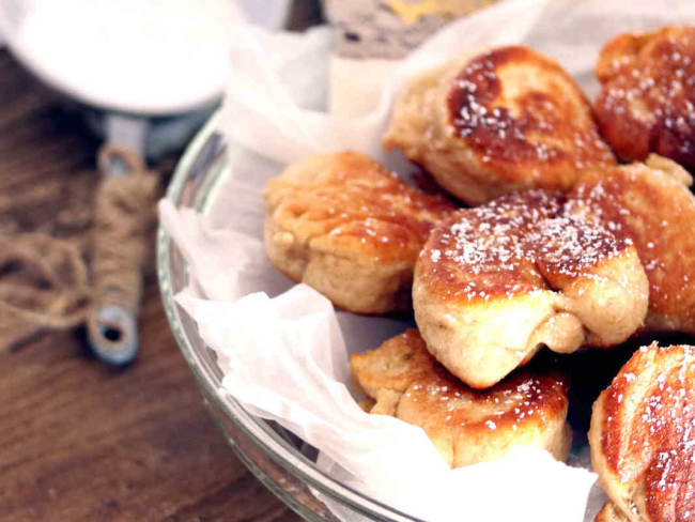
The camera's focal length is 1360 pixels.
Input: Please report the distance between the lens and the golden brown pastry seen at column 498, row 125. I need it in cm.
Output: 37.9 cm
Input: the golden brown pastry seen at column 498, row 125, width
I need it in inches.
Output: 2.3 in
